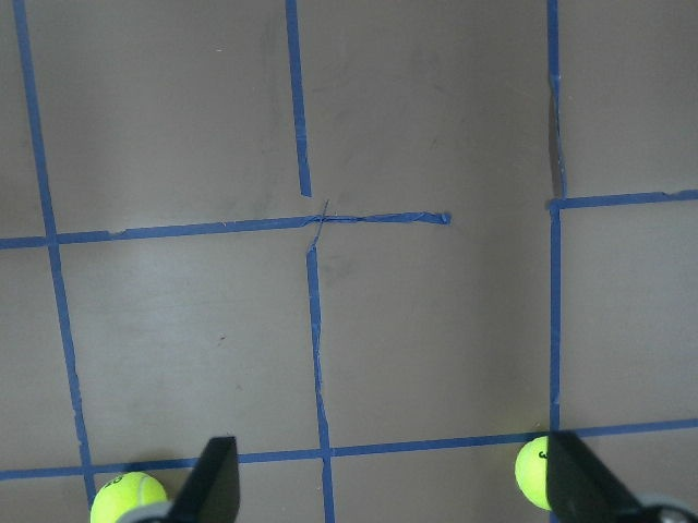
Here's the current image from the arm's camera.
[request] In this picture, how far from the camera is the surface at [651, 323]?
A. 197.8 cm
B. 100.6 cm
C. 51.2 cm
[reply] C. 51.2 cm
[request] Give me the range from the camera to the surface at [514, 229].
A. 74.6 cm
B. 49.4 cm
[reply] B. 49.4 cm
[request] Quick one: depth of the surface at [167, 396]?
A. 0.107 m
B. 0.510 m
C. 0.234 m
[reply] B. 0.510 m
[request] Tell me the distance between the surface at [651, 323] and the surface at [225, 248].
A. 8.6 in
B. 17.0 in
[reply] B. 17.0 in
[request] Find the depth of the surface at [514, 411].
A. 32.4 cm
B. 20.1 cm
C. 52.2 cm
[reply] C. 52.2 cm
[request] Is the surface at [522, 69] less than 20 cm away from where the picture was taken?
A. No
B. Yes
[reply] A. No
